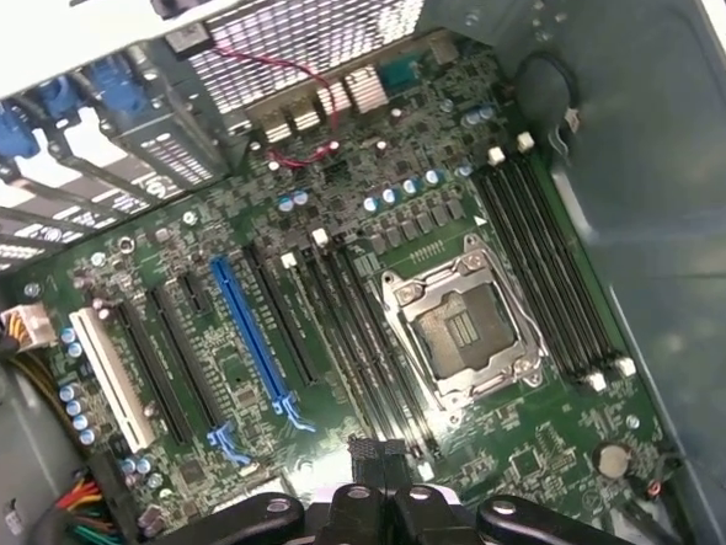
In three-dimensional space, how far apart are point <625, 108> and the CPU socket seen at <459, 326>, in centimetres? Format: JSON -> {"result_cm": 14}
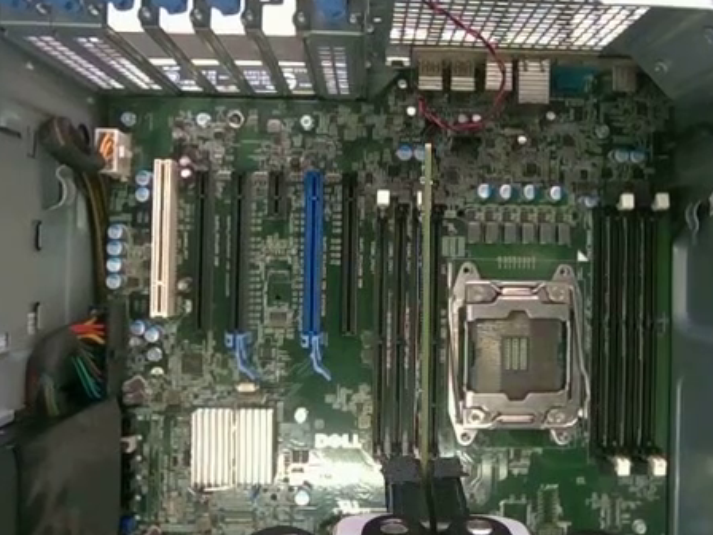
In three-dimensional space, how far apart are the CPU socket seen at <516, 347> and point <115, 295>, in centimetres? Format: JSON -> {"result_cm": 23}
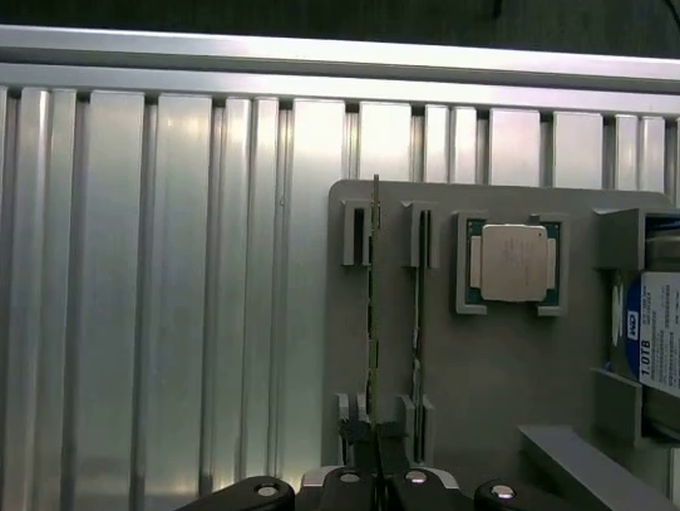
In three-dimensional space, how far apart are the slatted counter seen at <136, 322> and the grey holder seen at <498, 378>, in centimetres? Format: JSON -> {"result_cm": 21}
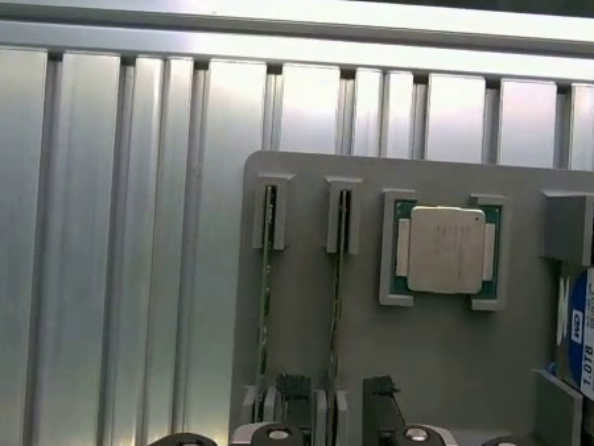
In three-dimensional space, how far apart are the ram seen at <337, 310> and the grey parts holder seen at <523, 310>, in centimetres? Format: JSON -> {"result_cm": 10}
